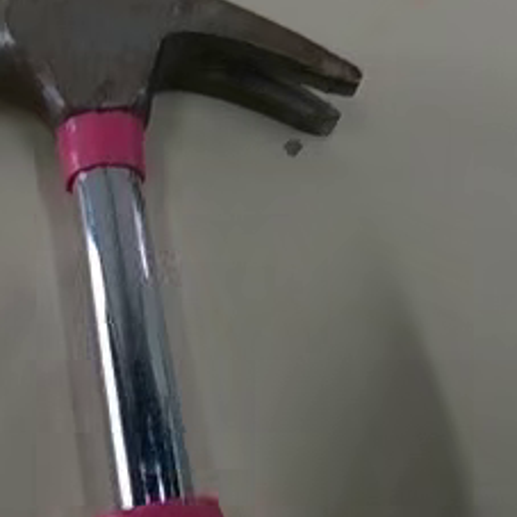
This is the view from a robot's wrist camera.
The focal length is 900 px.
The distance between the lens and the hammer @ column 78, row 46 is 13.9 cm.
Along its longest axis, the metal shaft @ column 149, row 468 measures 4.7 cm.
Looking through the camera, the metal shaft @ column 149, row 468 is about 11.6 cm away.
